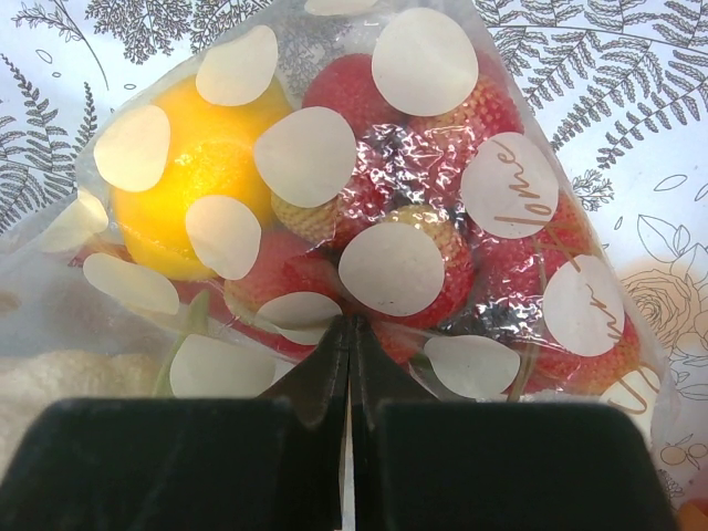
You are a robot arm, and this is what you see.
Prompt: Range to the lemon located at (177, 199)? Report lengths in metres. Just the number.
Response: 0.133

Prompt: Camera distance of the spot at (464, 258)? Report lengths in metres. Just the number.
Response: 0.125

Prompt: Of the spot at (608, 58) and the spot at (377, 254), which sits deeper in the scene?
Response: spot at (608, 58)

